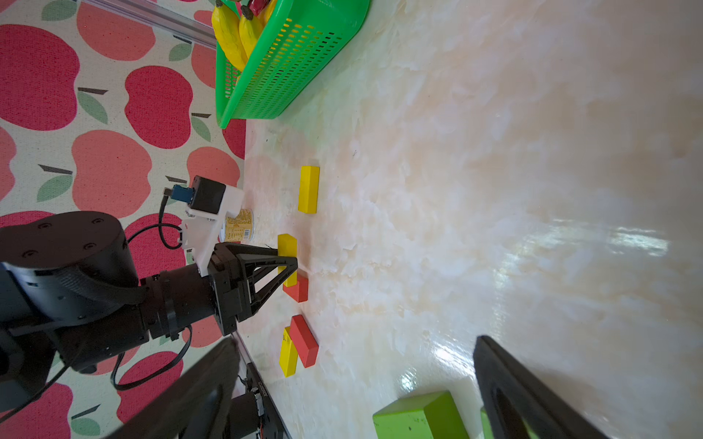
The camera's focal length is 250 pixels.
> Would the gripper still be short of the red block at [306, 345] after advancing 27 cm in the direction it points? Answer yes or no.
no
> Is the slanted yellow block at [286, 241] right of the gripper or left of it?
Pretty sure it's left.
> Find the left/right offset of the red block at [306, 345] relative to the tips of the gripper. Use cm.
Roughly 6.1 cm to the left for the red block at [306, 345].
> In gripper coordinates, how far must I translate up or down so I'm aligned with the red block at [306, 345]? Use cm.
In the end effector's frame, the vertical correction needed to align with the red block at [306, 345] is 20.2 cm down.
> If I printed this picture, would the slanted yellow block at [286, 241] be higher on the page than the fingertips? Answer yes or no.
Yes.
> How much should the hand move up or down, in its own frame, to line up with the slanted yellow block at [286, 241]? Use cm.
In the end effector's frame, the vertical correction needed to align with the slanted yellow block at [286, 241] is 7.8 cm down.
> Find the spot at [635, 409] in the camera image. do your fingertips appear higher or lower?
The fingertips are higher in the camera image.
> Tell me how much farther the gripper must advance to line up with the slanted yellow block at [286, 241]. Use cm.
19.8 cm or so.
